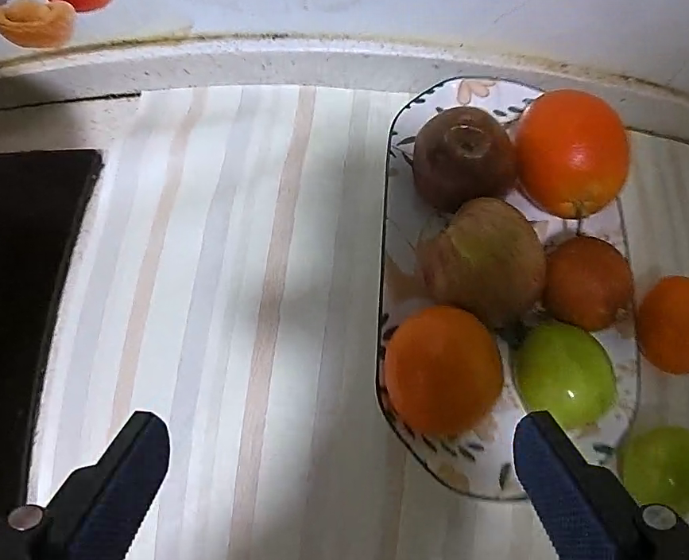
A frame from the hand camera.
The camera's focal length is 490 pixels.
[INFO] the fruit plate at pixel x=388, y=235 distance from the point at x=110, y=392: 19.7 cm
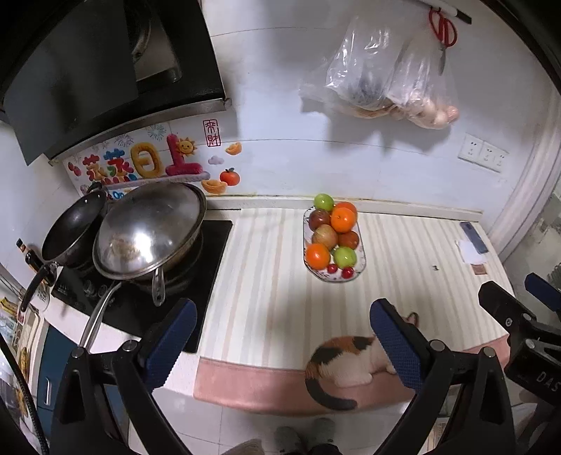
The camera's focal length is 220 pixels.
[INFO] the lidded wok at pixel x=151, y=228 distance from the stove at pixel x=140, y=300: 22.4 cm
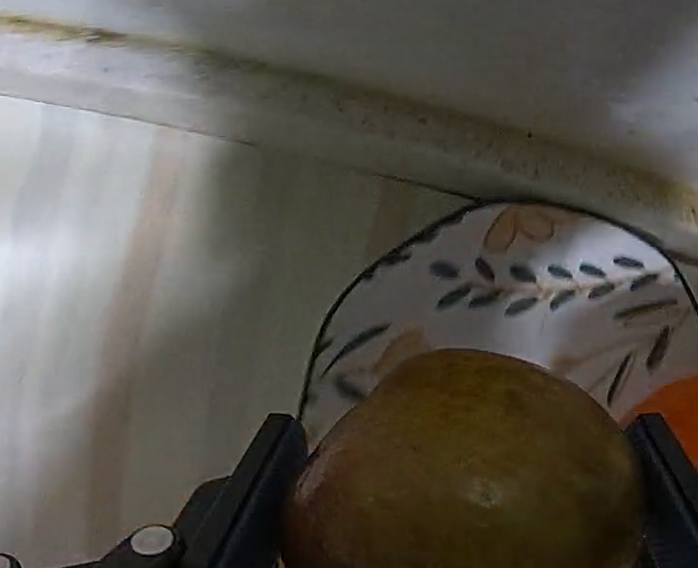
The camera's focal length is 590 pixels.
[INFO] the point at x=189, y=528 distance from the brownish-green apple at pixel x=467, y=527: 4.1 cm
